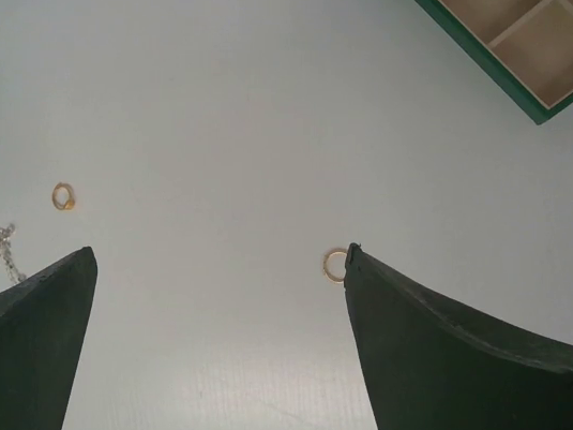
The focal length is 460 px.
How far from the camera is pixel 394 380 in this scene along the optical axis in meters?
0.113

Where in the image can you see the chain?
(5,250)

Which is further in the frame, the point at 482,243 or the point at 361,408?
the point at 361,408

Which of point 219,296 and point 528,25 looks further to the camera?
point 219,296

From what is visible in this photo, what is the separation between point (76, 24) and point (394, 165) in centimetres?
28.0

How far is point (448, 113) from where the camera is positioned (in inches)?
11.58

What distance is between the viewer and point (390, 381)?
116mm

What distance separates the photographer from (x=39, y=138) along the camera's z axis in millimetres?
377

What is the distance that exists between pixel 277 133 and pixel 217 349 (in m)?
0.164

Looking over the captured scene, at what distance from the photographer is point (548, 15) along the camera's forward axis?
26.4 centimetres

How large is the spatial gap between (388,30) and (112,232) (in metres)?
0.251

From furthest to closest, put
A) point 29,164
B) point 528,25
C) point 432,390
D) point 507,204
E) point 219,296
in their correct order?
1. point 29,164
2. point 219,296
3. point 507,204
4. point 528,25
5. point 432,390

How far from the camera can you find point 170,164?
34.4cm

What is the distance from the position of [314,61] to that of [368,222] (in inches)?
4.45

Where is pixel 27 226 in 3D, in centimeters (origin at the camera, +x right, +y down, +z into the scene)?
(-23.1, 1.1, 38.5)

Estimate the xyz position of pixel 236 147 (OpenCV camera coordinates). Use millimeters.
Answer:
(-37, -49, 330)

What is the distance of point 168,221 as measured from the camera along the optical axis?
34.8 centimetres

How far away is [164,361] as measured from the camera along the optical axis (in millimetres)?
354
